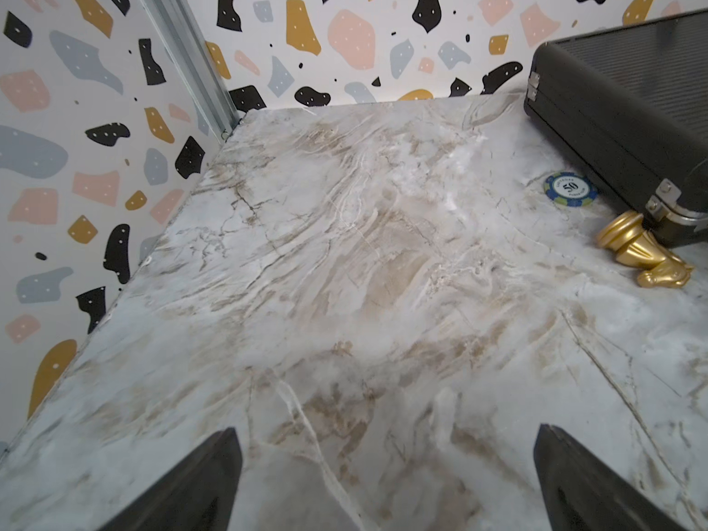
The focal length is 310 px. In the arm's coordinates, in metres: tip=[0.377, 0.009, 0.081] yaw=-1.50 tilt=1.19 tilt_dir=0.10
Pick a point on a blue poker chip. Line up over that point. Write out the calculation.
Blue poker chip: at (570, 189)
Where the gripper would land: (401, 487)
Gap right in the picture ≈ 0.153 m
Gap up in the picture ≈ 0.198 m
Picture right, in the arm's axes = (cos(yaw), sin(yaw)) = (cos(-1.50), sin(-1.50)) = (0.071, -0.997)
Picture up, in the arm's axes = (-sin(yaw), cos(yaw)) = (0.997, 0.071)
Move = gap right × picture right + gap up × picture up = 0.153 × (0.071, -0.997) + 0.198 × (0.997, 0.071) = (0.208, -0.138) m
Target = tip + move = (0.377, 0.009) + (0.208, -0.138) = (0.585, -0.129) m
Distance to move = √(0.208² + (-0.138)²) = 0.250 m
Lined up before moving (within 0.02 m)? 0.250 ≥ 0.02, so no
